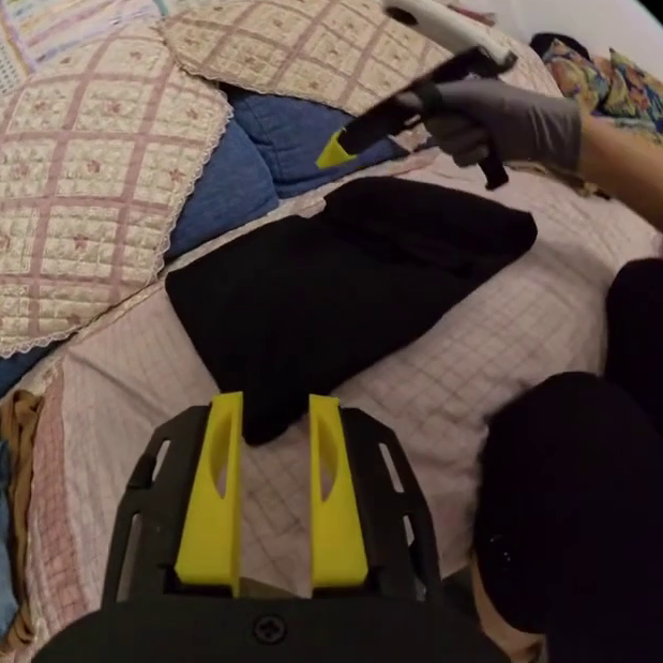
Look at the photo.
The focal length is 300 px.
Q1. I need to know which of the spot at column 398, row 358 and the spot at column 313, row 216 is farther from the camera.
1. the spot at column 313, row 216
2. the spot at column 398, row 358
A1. 1

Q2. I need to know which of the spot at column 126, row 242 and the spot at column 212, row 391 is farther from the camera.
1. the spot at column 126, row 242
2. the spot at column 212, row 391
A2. 1

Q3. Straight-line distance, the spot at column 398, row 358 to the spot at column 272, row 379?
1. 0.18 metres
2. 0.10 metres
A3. 1

